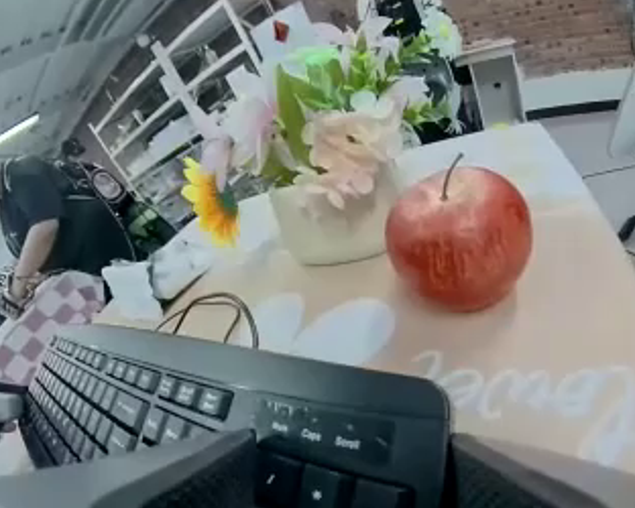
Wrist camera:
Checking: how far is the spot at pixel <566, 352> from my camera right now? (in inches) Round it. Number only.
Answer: 5
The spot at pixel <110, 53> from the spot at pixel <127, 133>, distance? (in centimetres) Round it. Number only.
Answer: 129
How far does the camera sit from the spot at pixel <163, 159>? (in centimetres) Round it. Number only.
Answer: 379
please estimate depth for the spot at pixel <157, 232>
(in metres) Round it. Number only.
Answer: 1.58
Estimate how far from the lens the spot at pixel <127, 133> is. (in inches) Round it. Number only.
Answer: 149
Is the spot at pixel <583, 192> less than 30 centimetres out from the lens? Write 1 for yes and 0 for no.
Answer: 1
